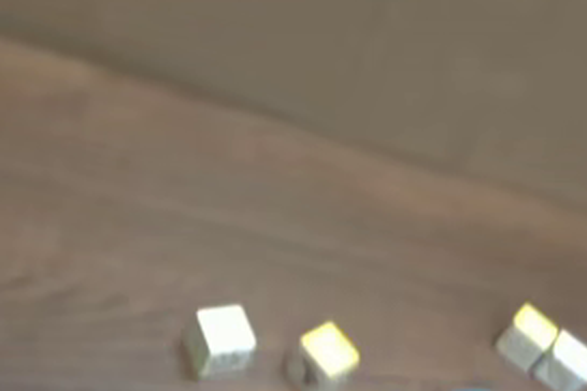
Operator: If the arm on the image's left takes whichever of the two is further left, which does it take, the pale wooden block near (564, 370) or the bird block near (220, 340)? Format: JSON
Robot: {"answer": "the bird block"}
Operator: Is the left half of the image free of the pale wooden block near (564, 370)? Format: JSON
Robot: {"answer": "yes"}
